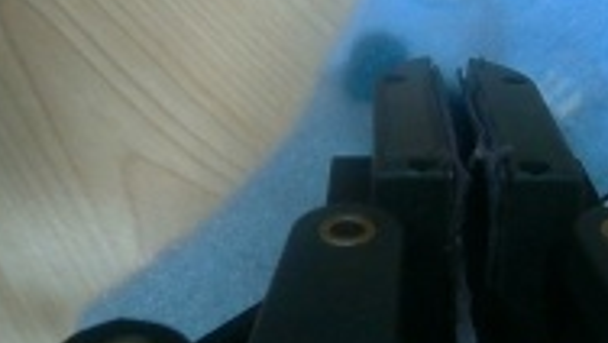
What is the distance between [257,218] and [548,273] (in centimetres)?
7.3

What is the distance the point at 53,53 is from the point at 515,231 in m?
0.133

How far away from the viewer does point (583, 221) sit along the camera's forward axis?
0.067m

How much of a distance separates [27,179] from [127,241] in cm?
2.8

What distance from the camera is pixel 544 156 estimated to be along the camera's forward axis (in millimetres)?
72

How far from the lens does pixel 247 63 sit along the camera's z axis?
0.532ft

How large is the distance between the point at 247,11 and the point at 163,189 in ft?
0.151

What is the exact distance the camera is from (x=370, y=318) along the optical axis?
0.192 feet

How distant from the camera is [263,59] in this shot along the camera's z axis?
0.531ft

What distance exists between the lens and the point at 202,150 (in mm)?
158

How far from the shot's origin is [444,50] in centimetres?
10.8

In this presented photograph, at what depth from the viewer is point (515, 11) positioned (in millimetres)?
120

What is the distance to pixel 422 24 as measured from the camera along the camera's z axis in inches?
4.34

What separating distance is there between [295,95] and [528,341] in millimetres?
93

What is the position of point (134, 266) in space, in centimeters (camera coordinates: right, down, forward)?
(-3.4, 1.9, 15.1)

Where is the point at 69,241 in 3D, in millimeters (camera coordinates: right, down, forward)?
(-49, 14, 156)

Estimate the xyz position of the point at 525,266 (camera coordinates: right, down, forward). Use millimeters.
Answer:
(23, 10, 72)
